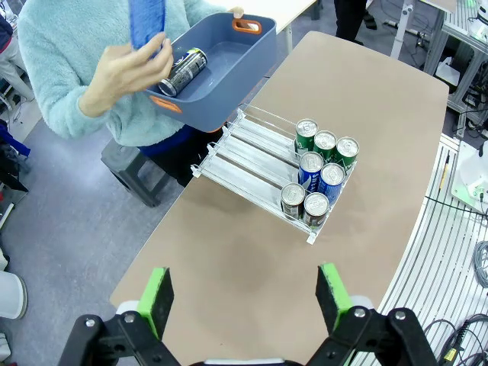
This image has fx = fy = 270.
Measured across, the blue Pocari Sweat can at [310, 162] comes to 45 mm.
